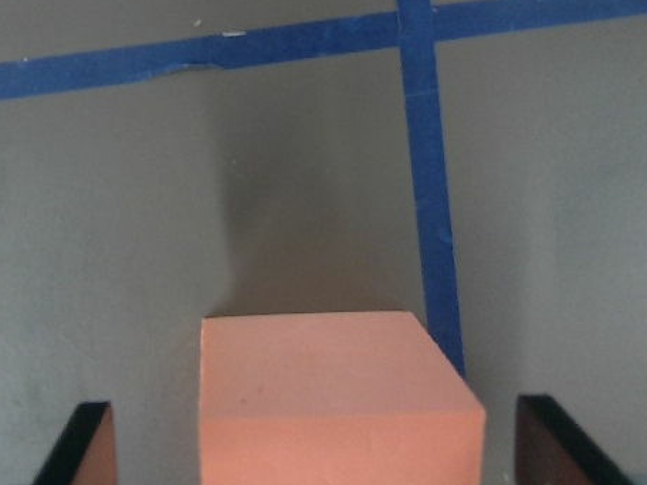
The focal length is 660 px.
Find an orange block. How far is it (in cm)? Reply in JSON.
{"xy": [335, 414], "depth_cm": 13.3}
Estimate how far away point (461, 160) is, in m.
0.19
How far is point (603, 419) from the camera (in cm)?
20.1
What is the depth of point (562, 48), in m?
0.18
